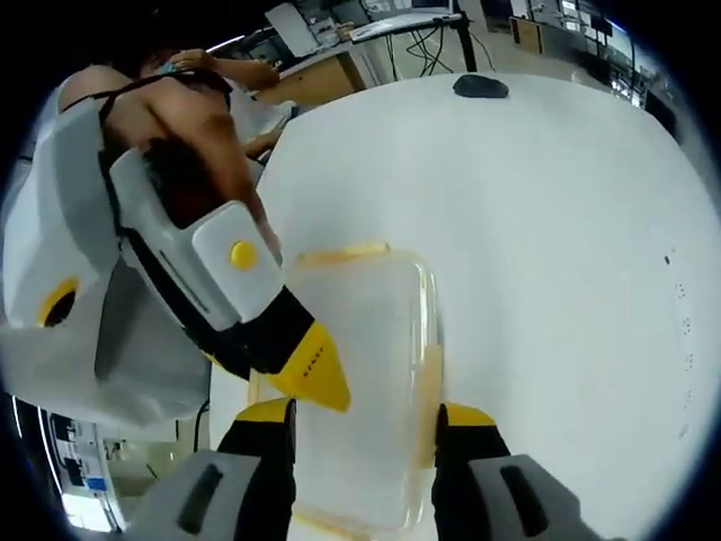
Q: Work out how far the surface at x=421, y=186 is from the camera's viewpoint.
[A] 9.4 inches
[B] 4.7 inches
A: [A]
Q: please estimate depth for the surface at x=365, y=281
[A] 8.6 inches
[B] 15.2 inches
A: [A]
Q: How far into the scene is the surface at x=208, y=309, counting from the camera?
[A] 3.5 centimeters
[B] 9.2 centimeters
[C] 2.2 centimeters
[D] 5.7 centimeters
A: [D]
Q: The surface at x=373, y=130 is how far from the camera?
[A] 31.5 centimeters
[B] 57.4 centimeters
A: [A]
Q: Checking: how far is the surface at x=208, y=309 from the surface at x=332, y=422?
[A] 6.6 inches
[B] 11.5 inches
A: [A]
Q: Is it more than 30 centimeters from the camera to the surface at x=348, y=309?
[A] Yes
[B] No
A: [B]
